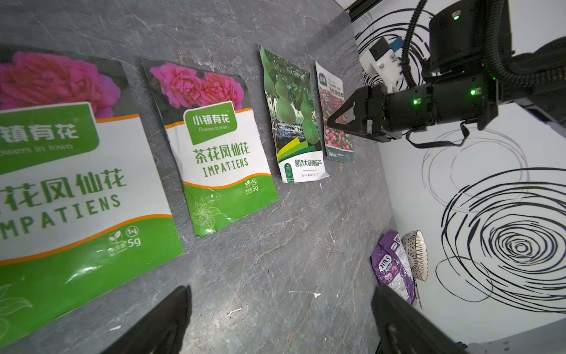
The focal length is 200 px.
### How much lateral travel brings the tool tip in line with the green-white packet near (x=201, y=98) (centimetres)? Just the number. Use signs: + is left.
7.8

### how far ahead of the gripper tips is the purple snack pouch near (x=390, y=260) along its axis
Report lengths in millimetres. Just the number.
255

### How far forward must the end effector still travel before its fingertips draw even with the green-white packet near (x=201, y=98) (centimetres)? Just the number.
14.3

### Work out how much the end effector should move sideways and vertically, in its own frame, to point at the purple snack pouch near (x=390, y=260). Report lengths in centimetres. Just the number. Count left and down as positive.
-24.4, 26.2

